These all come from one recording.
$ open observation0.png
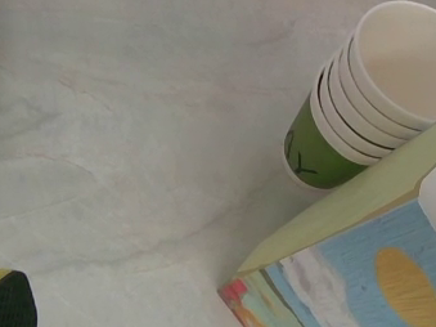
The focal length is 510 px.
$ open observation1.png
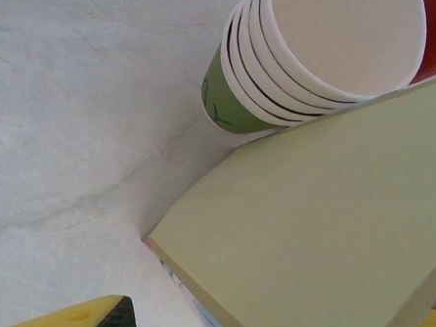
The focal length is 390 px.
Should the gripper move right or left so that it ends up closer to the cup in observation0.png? Right
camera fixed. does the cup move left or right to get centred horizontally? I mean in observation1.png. Left
